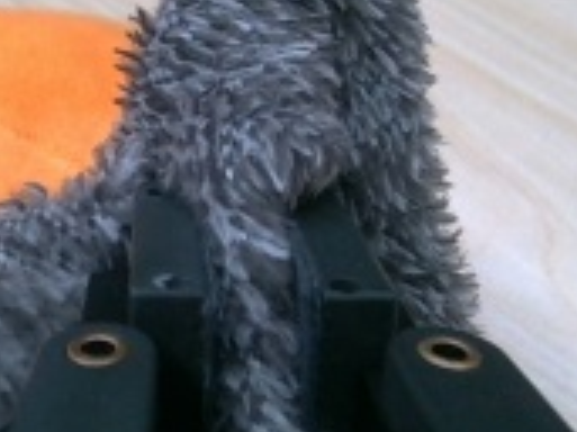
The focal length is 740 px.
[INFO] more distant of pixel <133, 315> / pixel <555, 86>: pixel <555, 86>
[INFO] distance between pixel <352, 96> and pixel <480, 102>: 16 centimetres
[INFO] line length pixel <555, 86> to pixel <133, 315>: 21 centimetres
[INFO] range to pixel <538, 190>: 22 centimetres
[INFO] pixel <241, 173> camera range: 9 centimetres
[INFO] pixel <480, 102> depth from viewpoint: 25 centimetres
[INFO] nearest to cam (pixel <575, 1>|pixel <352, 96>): pixel <352, 96>
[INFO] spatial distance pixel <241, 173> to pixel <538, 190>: 15 centimetres
